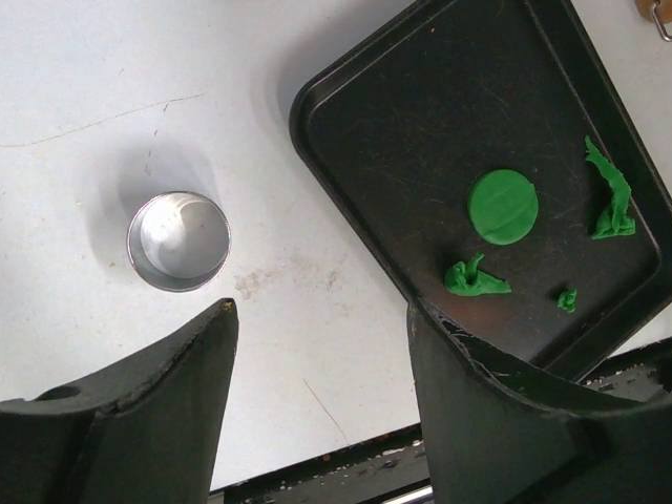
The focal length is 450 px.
Operator: What distance is the point at x=335, y=270 from the camera at, in cm?
Robot: Close to 36.9 centimetres.
Operator: What distance is the point at x=219, y=83 from the camera at, in cm?
Robot: Close to 32.9 centimetres.
Operator: What distance is the point at x=397, y=152 from the camera at, in cm?
Robot: Close to 36.3 centimetres.
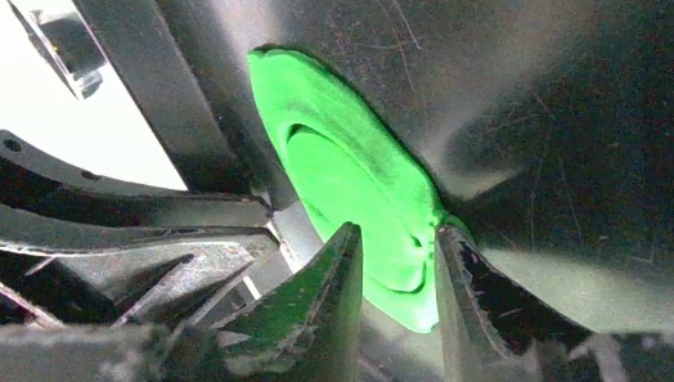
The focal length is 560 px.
Operator: What distance is the point at x=427, y=305 from the camera at, in cm?
Robot: Close to 18.0 centimetres.
Operator: What distance is the point at x=670, y=45 from the camera at, in cm?
Robot: Close to 6.7 centimetres.
Operator: What distance is the point at x=176, y=269 from the camera at, in cm?
Robot: Close to 24.3 centimetres.
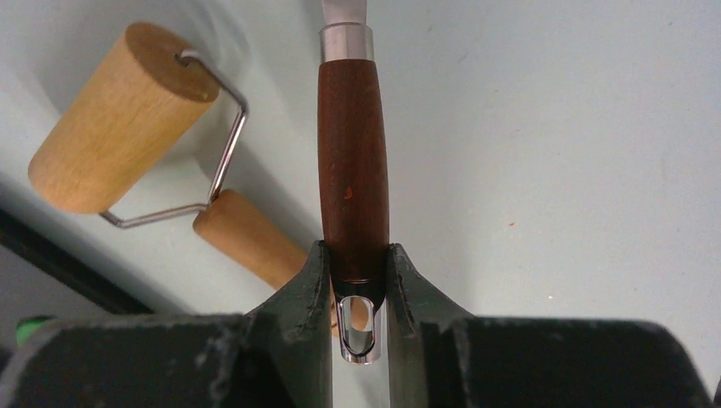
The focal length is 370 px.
Operator: What distance is the point at x=61, y=27 from the camera at, in cm?
Robot: Close to 16.6 centimetres.
Operator: What distance is the point at x=160, y=19 from the camera at, in cm?
Robot: Close to 15.9 centimetres.
Operator: What distance is the point at x=233, y=391 from the camera at, in cm?
Robot: Close to 3.2 centimetres.
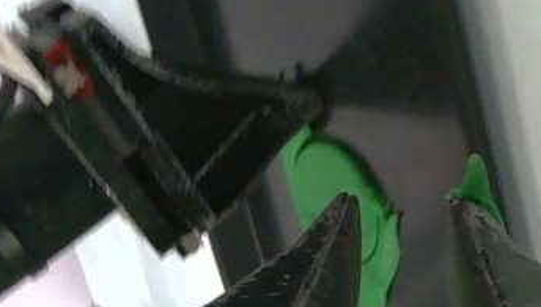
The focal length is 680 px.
Operator: What distance is the point at x=507, y=260 from the camera at, in cm?
Robot: Close to 9.7 centimetres.
Operator: What distance is the point at x=312, y=301 from the camera at, in cm?
Robot: Close to 9.0 centimetres.
Operator: What distance is the point at x=389, y=70 from the camera at, in cm?
Robot: Close to 28.4 centimetres.
